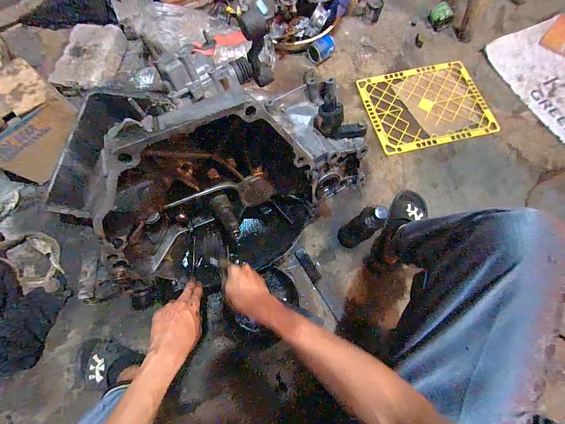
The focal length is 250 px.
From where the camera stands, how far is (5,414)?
24.55 inches

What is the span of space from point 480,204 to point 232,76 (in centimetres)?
88.3

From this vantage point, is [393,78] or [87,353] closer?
[87,353]

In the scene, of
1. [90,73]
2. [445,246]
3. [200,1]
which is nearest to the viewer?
[445,246]

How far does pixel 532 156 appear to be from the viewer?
0.84m

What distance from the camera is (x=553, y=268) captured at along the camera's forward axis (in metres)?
0.26

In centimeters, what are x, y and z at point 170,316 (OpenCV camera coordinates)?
(-17.3, 16.2, 38.4)

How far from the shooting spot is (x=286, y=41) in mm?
944

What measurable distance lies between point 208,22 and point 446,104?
88.2 cm

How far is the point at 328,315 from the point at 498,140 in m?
0.85

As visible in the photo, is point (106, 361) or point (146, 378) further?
point (106, 361)

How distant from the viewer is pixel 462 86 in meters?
0.90

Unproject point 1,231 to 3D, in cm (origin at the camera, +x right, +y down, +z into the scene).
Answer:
(-83.9, 5.7, 74.4)

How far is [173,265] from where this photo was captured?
1.629 feet

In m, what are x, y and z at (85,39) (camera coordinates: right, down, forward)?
(-0.703, -0.618, 0.889)

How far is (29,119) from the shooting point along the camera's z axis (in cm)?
66.9

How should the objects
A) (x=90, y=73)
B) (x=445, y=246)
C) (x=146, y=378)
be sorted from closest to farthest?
(x=146, y=378), (x=445, y=246), (x=90, y=73)

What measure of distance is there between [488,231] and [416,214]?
1.310ft

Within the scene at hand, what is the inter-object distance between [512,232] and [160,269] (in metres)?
0.53

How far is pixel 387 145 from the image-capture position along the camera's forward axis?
84.7cm

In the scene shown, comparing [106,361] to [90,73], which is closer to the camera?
[106,361]

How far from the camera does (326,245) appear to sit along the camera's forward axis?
0.75m

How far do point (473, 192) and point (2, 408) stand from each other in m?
1.50
